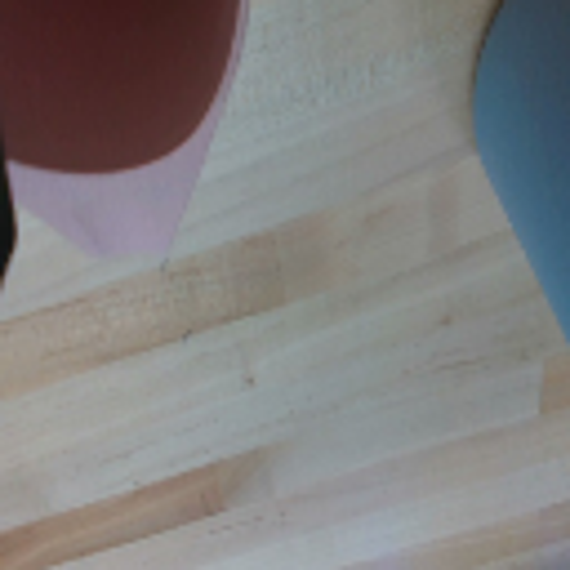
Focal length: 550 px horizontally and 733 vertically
| depth reading for the point at (505, 331) (cm) | 30.2 |
| d(the point at (505, 331), the point at (460, 411)) (cm) | 4.8 |
| distance from the point at (358, 429) to the point at (122, 549) (cm) | 16.6 |
